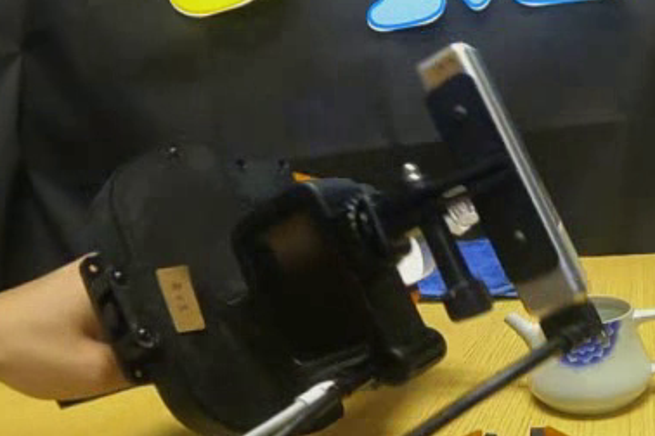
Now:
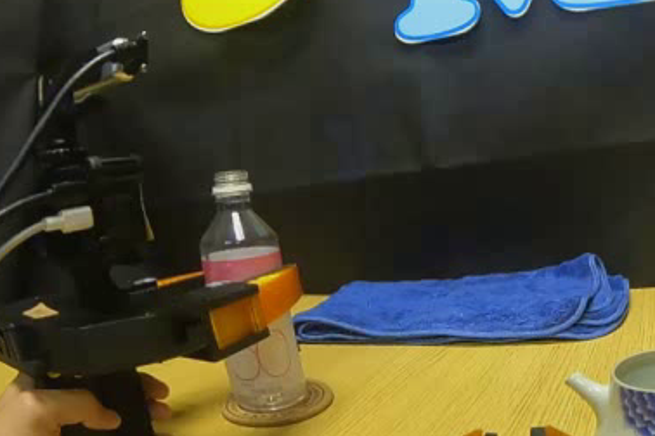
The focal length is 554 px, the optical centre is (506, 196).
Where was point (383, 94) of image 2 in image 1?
[354, 77]
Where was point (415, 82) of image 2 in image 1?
[384, 66]
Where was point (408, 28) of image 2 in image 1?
[379, 17]
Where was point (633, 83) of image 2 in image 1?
[581, 73]
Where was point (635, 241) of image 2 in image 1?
[579, 214]
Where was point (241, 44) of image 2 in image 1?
[222, 28]
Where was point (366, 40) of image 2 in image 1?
[340, 28]
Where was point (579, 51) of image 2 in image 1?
[535, 41]
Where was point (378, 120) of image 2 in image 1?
[349, 101]
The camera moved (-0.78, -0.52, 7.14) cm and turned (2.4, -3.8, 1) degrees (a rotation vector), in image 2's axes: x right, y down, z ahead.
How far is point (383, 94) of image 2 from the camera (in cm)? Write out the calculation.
Same point in image 1: (354, 77)
Lens distortion: too large to triangulate
Depth: about 67.3 cm
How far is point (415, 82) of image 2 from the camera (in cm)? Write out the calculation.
Same point in image 1: (384, 66)
Lens distortion: too large to triangulate
Depth: about 66.3 cm
